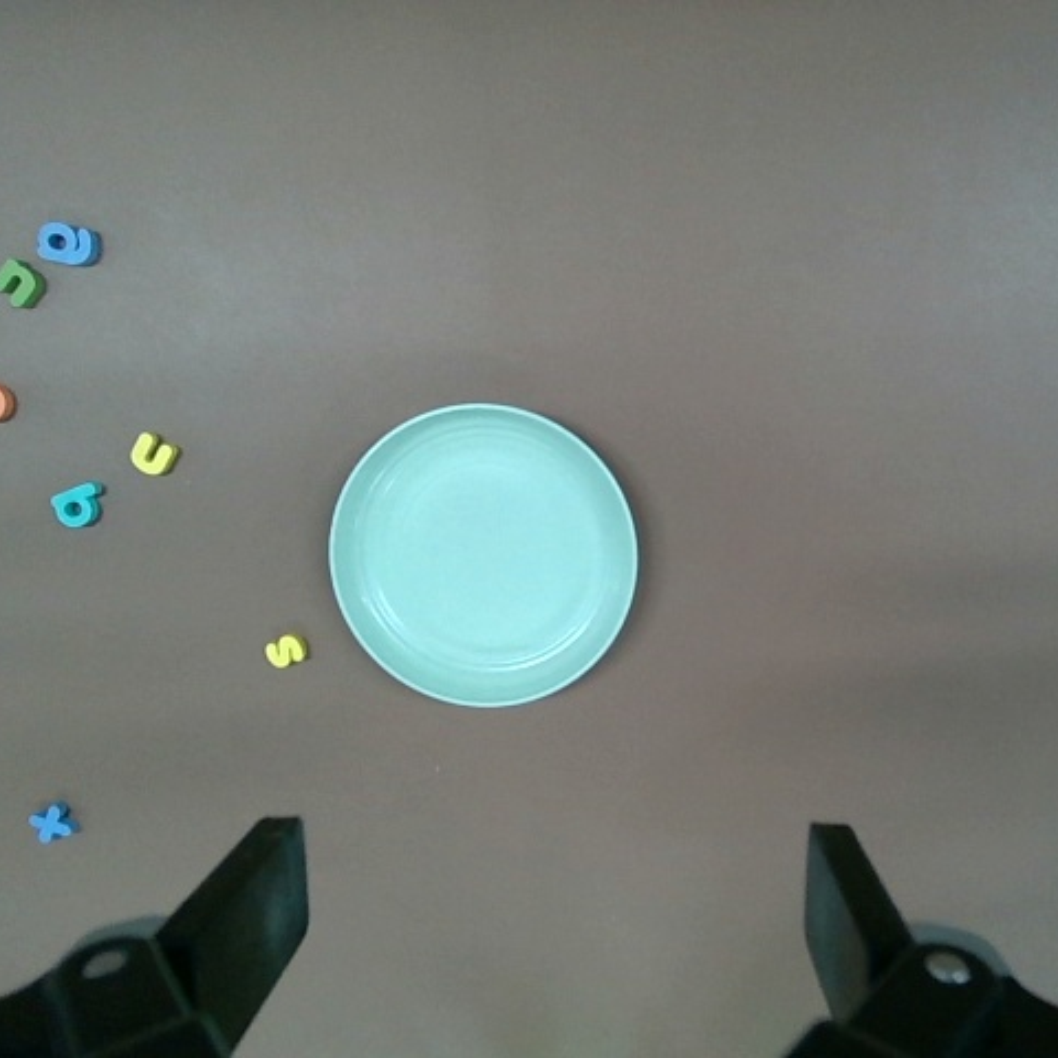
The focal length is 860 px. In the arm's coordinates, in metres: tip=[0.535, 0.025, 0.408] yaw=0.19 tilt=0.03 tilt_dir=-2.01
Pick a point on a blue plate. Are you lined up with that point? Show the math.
Blue plate: pixel (486, 552)
Where the gripper would land: (607, 540)
Gap right in the image ~ -0.081 m
Gap up in the image ~ -0.008 m
Image right, in the arm's axes = (cos(yaw), sin(yaw)) = (cos(0.19), sin(0.19)) = (0.982, 0.189)
Image up, in the arm's axes = (-sin(yaw), cos(yaw)) = (-0.189, 0.982)
Move = gap right * image right + gap up * image up = -0.081 * (0.982, 0.189) + (-0.008) * (-0.189, 0.982) = (-0.078, -0.023) m
New position = tip + move = (0.535, 0.025) + (-0.078, -0.023) = (0.457, 0.002) m
Distance to move = sqrt((-0.078)**2 + (-0.023)**2) = 0.081 m
Lined up (within 0.02 m)? 0.081 >= 0.02, so no
